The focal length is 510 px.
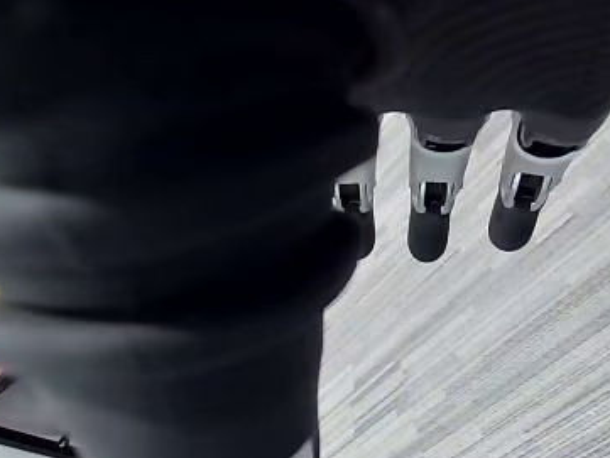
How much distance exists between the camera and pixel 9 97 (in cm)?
5.4

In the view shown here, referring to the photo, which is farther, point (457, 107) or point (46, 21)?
point (457, 107)

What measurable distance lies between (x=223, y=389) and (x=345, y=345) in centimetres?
108.4

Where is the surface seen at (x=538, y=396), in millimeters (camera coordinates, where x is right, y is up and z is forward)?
(318, -226, 650)

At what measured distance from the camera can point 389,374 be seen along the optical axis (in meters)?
0.937

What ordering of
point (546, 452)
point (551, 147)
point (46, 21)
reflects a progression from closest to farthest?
1. point (46, 21)
2. point (551, 147)
3. point (546, 452)

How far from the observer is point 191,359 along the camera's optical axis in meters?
0.065

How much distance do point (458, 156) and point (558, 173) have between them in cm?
2.7

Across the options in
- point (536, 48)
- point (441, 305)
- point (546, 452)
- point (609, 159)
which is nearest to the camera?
point (536, 48)

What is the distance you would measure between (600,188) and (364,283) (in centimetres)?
56.4

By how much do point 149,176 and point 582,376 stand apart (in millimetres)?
695

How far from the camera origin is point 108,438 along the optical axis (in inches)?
2.68

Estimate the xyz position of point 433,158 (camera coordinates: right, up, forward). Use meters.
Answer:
(0.037, 0.020, 0.148)

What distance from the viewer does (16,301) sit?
65mm

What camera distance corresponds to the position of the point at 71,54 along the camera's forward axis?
5.3cm

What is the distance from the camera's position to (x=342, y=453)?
3.084 ft

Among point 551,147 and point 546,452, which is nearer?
point 551,147

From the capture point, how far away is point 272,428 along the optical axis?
2.82 inches

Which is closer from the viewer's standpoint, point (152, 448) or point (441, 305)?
point (152, 448)

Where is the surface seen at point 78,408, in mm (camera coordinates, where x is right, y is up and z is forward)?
(-30, -24, 67)

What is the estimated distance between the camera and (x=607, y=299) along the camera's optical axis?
0.640m

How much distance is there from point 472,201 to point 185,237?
98.4cm
